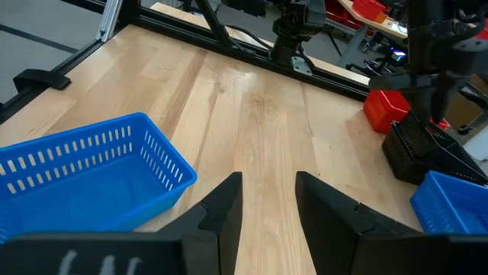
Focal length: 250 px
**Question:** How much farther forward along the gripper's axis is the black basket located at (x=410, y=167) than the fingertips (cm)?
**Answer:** About 28.4 cm

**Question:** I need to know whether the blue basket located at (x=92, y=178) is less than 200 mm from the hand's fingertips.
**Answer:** Nope

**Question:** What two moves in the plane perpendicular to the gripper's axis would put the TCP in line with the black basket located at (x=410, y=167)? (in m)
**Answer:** Right: 0.273 m, down: 0.140 m

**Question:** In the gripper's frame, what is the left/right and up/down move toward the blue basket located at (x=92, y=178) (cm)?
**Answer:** Left: 18.0 cm, down: 7.9 cm

